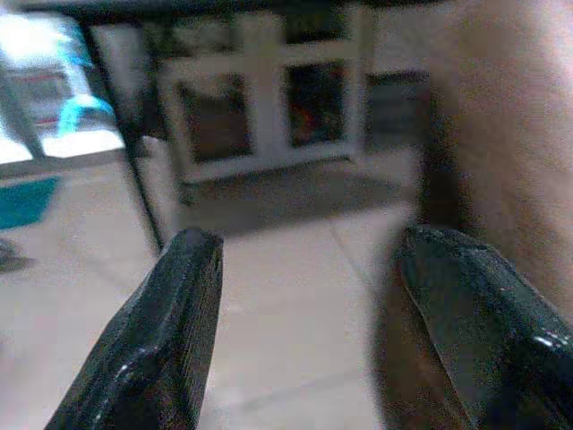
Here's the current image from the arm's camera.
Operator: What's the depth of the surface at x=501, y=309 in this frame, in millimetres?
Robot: 63mm.
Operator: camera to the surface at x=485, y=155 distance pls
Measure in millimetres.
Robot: 293mm.
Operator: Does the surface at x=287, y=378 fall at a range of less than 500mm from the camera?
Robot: Nope.
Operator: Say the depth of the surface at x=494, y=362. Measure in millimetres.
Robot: 65mm.
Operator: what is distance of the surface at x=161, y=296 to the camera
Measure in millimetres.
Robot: 65mm.
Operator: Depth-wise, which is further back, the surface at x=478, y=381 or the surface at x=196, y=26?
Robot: The surface at x=196, y=26.
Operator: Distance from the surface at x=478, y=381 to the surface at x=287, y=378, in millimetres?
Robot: 786mm.
